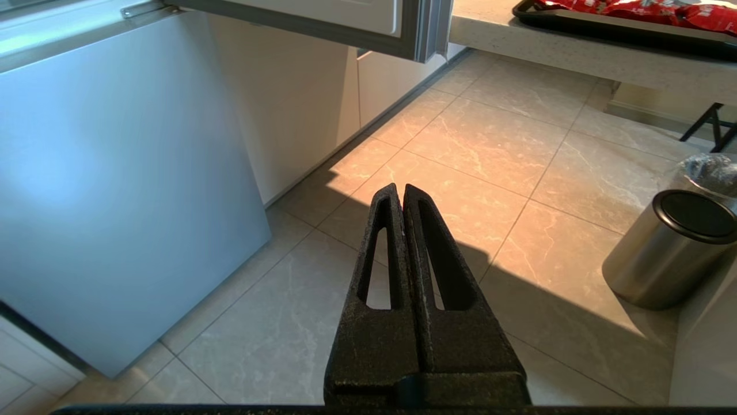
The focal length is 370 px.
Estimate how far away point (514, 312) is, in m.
1.17
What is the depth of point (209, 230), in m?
1.10
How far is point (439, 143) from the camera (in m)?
1.79
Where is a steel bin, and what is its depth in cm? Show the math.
Location: (668, 248)
Endpoints: (641, 214), (699, 280)
Apparent span = sqrt((699 - 641)^2 + (280 - 214)^2) = 88 px
True span: about 25.2 cm
Depth = focal length * true span / apparent span = 370 * 25.2 / 88 = 106.0 cm
